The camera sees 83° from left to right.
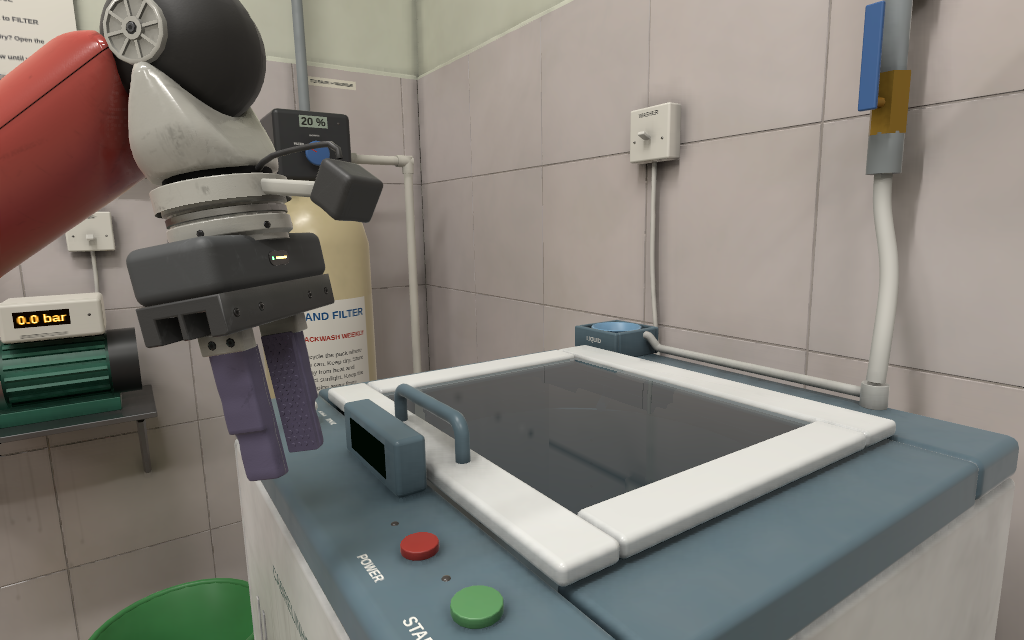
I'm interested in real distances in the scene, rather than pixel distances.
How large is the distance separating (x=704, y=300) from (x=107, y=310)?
1.310 metres

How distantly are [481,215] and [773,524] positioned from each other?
117.8 centimetres

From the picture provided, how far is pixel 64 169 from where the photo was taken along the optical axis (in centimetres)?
30.4

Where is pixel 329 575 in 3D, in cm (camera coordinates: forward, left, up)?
(35.1, 11.1, -15.6)

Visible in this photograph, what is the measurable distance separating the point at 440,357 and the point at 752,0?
122.7 centimetres

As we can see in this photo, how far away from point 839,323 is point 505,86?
0.894m

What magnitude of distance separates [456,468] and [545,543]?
122 millimetres

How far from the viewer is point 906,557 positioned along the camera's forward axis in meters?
0.413

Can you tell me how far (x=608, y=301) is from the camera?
3.631 feet

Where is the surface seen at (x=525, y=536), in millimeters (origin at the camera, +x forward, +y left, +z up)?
(341, -8, -128)

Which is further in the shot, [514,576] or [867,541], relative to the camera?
[867,541]

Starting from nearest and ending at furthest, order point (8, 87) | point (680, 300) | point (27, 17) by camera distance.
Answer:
1. point (8, 87)
2. point (680, 300)
3. point (27, 17)

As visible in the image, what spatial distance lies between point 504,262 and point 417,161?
526mm

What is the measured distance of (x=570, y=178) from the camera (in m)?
1.161

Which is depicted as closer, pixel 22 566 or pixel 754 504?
pixel 754 504

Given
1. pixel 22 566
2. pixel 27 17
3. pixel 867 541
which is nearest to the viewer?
pixel 867 541

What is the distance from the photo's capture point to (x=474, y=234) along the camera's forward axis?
1499 millimetres

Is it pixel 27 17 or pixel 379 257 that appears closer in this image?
pixel 27 17

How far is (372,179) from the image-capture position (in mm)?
284

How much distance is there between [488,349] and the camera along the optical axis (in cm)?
150.3

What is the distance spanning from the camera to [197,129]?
0.924 feet

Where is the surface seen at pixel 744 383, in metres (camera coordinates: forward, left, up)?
(0.710, -0.286, -0.078)

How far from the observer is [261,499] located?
542 millimetres
